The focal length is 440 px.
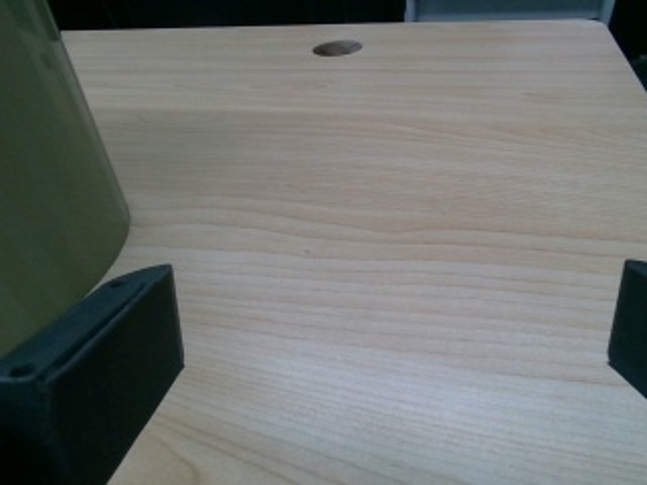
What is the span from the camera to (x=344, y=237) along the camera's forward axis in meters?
0.211

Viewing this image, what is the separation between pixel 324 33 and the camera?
0.476m

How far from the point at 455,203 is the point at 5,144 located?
18.9cm

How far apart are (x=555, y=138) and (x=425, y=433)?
20.3 centimetres

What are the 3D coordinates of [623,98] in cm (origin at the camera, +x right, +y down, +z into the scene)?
(20.5, -9.9, 28.3)

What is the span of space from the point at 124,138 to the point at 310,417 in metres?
0.263

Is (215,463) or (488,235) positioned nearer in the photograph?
(215,463)

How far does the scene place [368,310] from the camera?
6.90 inches

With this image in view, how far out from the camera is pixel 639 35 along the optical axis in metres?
1.809

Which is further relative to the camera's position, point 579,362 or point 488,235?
point 488,235

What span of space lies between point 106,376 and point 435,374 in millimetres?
112

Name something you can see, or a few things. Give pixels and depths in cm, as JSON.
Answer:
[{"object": "bucket", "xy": [9, 190], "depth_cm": 16.5}]

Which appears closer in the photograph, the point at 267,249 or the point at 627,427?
the point at 627,427

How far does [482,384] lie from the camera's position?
5.68 inches

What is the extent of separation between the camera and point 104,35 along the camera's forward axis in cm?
57.4

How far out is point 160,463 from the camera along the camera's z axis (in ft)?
0.460

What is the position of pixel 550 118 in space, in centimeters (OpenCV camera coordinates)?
(14.9, -8.1, 27.5)

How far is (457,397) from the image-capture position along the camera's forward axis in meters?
0.143
